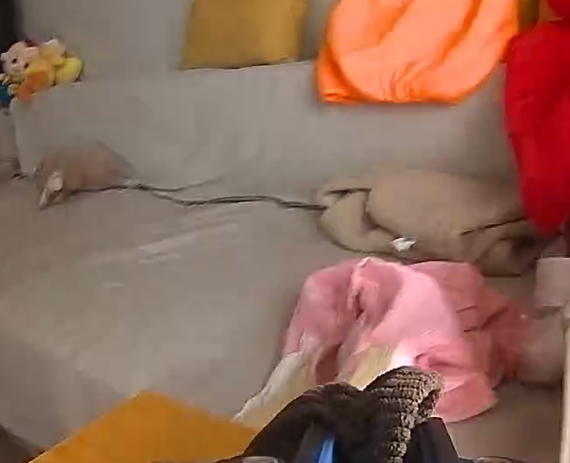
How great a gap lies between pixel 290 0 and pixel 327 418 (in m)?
1.404

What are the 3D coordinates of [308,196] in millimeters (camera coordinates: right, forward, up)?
(44, 1236, 65)

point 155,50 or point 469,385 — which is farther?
point 155,50

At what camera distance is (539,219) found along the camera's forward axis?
2.436ft

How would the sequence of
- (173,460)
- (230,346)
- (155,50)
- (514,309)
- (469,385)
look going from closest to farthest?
(173,460), (469,385), (514,309), (230,346), (155,50)

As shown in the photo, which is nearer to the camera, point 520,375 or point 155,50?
point 520,375

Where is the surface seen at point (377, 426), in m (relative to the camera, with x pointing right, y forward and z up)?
(0.018, 0.126, -0.039)

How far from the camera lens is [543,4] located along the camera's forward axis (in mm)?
1001

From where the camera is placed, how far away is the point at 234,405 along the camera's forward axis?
2.161ft

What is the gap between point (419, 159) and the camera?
1052mm

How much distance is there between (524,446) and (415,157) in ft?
2.098

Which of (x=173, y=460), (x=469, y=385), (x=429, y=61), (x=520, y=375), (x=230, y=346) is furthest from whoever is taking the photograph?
(x=429, y=61)

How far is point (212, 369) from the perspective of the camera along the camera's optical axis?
728 mm

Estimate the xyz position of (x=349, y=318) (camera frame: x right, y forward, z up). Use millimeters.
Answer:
(60, 615, -82)

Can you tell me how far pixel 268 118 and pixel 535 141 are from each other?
2.142ft

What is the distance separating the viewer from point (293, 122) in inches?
49.53

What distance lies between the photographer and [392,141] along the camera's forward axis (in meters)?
1.089

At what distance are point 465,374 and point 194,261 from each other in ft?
1.937

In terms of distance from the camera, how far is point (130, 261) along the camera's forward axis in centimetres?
106.6

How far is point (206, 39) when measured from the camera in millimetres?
1577

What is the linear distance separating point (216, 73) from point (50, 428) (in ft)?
2.794

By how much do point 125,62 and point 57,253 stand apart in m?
0.964

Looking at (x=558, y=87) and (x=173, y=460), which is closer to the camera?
(x=173, y=460)
